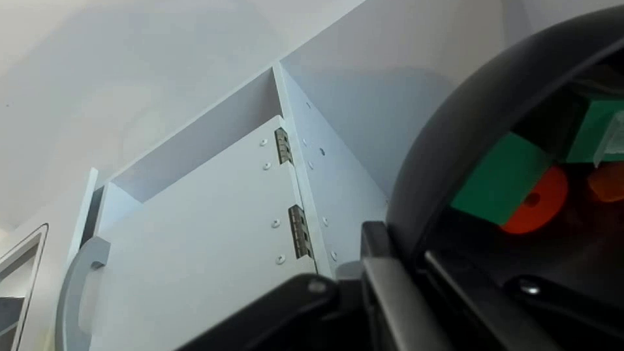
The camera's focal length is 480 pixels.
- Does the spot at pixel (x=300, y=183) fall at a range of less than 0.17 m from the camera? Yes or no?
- no
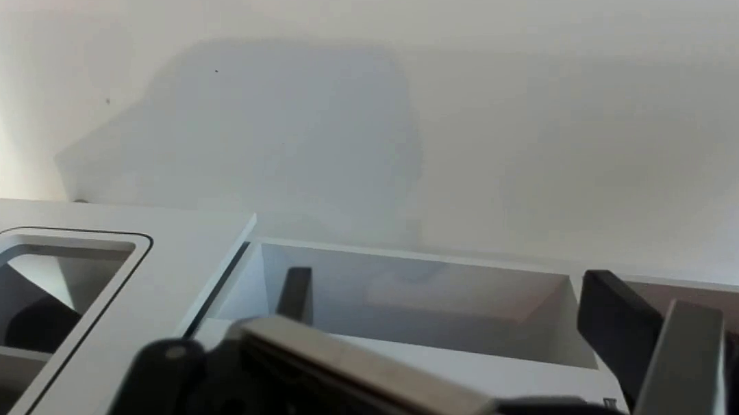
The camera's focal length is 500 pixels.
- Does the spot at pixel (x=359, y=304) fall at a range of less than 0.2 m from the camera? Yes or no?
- no
